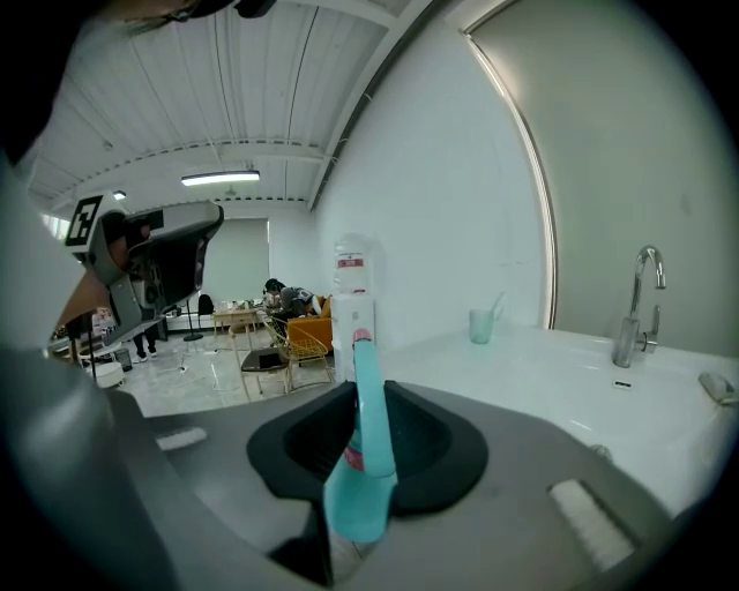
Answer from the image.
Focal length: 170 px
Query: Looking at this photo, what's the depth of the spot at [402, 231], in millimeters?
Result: About 1010 millimeters from the camera.
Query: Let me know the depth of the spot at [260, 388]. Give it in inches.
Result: About 53.8 inches.
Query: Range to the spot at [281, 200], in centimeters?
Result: Maybe 366.1 centimeters.
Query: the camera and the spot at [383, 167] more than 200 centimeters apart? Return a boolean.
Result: False
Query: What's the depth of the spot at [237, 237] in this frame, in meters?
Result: That's 3.479 meters.
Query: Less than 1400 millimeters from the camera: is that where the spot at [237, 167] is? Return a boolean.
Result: False
